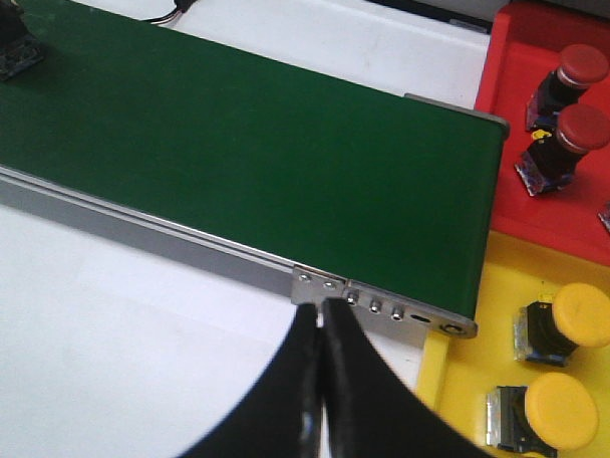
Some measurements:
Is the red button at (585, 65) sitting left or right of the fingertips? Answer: Right, that's it.
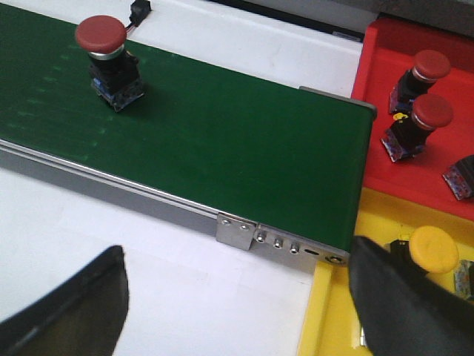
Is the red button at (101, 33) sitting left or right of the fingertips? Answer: Left, that's it.
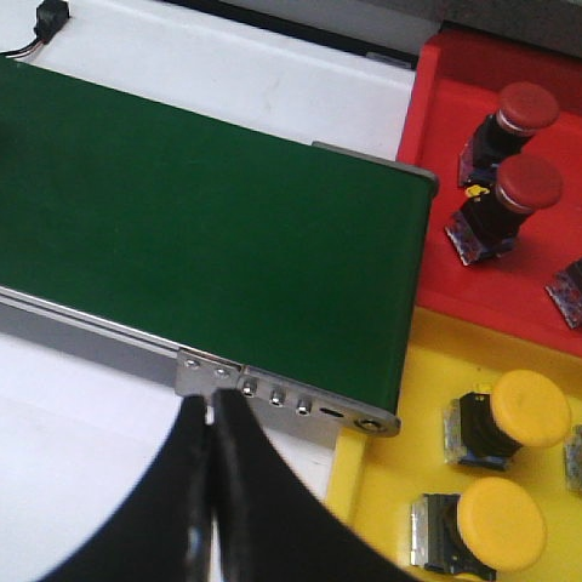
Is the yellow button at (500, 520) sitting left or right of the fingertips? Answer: Right, that's it.
